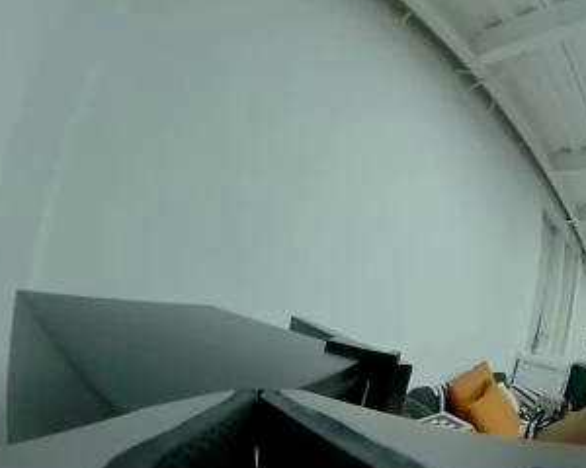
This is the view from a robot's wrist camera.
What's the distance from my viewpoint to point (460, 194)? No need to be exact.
The camera is 1636 mm from point (460, 194).
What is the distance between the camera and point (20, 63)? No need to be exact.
About 545 mm from the camera.
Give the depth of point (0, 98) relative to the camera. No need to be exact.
Approximately 522 mm.
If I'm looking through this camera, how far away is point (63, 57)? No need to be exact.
About 629 mm from the camera.
